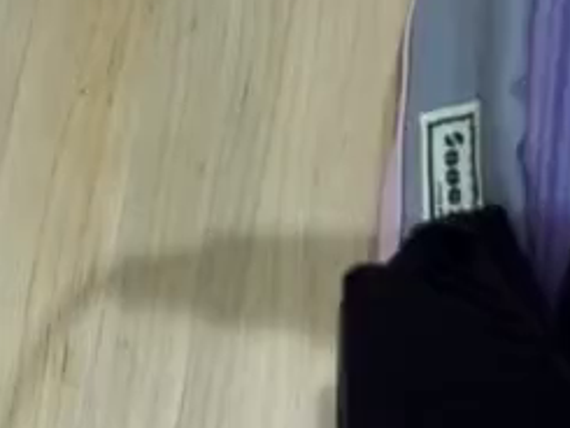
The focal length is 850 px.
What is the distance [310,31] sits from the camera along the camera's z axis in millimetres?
288

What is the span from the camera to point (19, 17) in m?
0.303

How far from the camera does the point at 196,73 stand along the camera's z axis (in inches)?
11.46

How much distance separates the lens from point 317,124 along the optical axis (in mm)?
283

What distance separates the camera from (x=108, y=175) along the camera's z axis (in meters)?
0.290

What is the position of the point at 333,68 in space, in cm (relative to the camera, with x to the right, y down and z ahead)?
(1.7, -4.9, 28.5)

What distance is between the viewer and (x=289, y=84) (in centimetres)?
28.6

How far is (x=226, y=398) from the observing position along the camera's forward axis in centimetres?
27.4

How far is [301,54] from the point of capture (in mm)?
287

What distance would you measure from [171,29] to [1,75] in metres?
0.062

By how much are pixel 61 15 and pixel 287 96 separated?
3.42 inches

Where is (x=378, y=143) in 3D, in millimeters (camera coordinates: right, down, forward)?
(31, -24, 279)

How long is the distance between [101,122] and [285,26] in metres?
0.071

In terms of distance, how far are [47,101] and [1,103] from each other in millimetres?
17

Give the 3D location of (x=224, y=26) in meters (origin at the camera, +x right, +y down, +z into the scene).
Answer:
(-0.021, -0.065, 0.292)

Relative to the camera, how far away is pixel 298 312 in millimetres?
275

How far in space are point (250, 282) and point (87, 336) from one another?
0.056 metres

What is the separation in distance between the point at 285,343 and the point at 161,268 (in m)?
0.048
